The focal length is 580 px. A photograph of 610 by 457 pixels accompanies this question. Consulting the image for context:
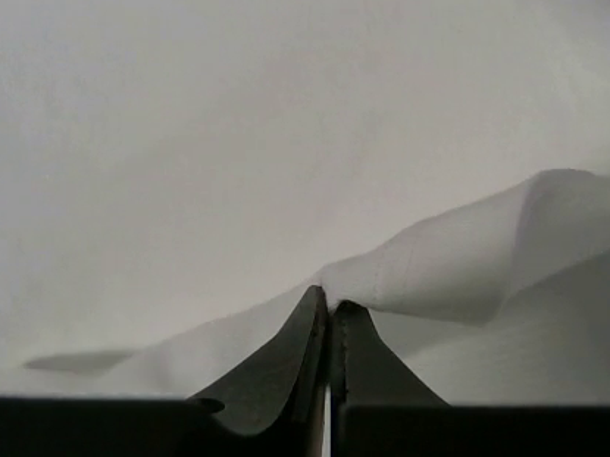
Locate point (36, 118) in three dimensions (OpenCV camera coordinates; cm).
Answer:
(-14.3, -5.9, 32.2)

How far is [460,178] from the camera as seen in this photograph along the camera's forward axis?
21.5 cm

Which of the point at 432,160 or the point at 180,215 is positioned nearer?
the point at 432,160

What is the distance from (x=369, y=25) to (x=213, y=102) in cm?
8.1

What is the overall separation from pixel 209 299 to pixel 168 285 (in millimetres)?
26

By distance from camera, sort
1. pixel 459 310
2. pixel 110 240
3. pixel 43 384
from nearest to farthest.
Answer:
pixel 459 310 → pixel 110 240 → pixel 43 384

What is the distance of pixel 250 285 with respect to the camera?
278mm

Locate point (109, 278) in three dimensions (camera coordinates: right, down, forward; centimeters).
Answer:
(-10.6, 2.7, 32.5)

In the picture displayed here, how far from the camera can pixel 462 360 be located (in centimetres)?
23.3

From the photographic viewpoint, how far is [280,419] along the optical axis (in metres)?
0.07

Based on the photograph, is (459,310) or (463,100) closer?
(463,100)

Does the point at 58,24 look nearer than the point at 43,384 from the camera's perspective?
Yes

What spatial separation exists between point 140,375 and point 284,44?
0.667 ft

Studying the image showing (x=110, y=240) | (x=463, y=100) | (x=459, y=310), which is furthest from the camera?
(x=110, y=240)

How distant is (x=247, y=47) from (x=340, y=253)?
0.315 ft

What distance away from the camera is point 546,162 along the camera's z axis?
198 millimetres

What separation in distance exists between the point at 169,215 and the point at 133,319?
7.0 centimetres

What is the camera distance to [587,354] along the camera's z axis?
0.21 meters

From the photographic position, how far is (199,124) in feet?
0.89

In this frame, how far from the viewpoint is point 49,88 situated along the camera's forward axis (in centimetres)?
31.2

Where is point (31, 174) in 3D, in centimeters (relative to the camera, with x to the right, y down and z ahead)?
(-15.1, -3.0, 33.5)

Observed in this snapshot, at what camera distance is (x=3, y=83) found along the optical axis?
12.94 inches

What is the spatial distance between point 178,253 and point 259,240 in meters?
0.05
